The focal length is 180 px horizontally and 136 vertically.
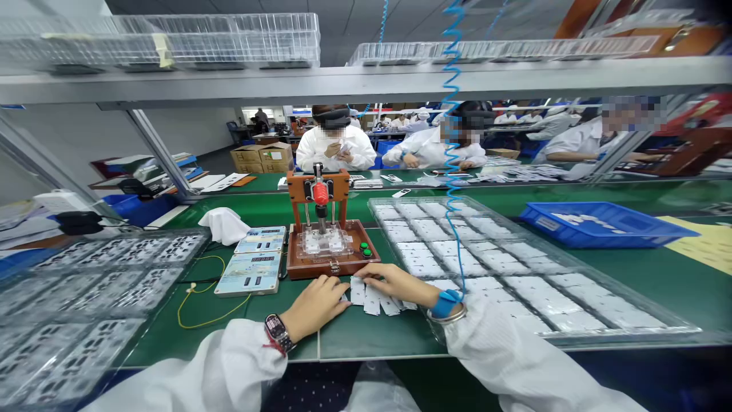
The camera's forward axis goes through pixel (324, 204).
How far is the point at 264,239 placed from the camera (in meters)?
0.50

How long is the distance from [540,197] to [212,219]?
247.4 cm

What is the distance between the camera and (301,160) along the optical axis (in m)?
1.09

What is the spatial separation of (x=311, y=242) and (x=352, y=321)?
0.654 ft

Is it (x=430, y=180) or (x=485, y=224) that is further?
(x=430, y=180)

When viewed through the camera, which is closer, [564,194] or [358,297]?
[358,297]

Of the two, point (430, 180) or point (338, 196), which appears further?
point (430, 180)

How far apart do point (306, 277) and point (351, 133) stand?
101.1 cm

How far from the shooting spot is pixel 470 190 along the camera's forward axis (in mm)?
1375

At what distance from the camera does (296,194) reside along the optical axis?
14.29 inches

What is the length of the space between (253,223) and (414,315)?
3.337 feet

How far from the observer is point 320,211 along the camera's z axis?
13.78 inches

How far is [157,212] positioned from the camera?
787 mm

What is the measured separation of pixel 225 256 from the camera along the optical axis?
477 mm

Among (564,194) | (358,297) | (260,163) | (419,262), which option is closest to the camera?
(358,297)

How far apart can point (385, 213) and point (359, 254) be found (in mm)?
249

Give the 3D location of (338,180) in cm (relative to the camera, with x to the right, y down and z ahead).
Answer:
(2.7, -6.2, 35.2)

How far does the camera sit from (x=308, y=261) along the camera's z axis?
0.40 meters

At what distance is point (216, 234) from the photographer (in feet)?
1.56

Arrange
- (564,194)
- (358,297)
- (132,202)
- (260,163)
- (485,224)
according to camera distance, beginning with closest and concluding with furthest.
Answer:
1. (358,297)
2. (485,224)
3. (132,202)
4. (564,194)
5. (260,163)

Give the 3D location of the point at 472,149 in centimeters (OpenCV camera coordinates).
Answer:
(98.6, -47.6, 118.4)

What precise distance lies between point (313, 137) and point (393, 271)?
40.59 inches

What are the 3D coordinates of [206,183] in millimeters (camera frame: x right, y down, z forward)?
(-688, -158, 1036)
